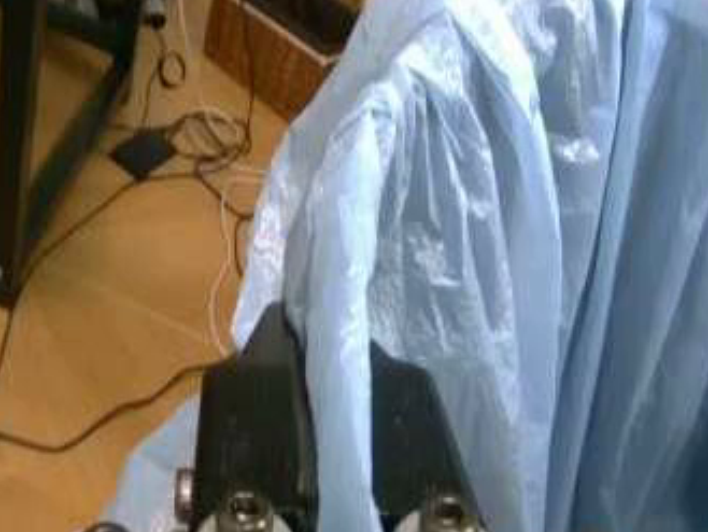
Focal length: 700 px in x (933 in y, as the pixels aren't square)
Guess how far the point at (196,173) is from the lens.
~66.3 inches.
Give me the range from the camera to the point at (54,528).
~37.2 inches.
how far is it the point at (196,173) to the point at (22,410)
~28.9 inches.
